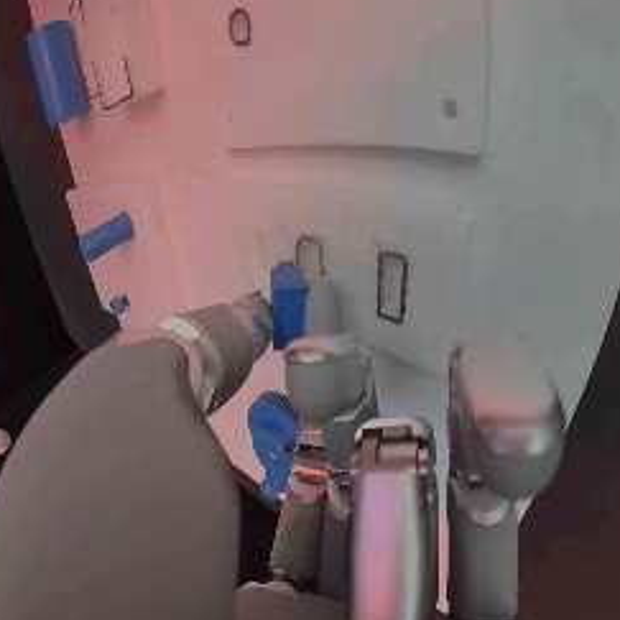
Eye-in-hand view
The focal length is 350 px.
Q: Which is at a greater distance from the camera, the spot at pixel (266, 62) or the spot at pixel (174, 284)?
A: The spot at pixel (174, 284).
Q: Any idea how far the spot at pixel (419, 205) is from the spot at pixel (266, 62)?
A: 7.0 cm.
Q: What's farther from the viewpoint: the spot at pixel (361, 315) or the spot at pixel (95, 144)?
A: The spot at pixel (95, 144).
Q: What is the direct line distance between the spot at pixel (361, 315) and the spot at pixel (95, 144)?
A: 21.8 cm.
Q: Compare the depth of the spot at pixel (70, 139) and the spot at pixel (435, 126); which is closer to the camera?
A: The spot at pixel (435, 126).
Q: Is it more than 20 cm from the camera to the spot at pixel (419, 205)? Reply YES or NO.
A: NO.
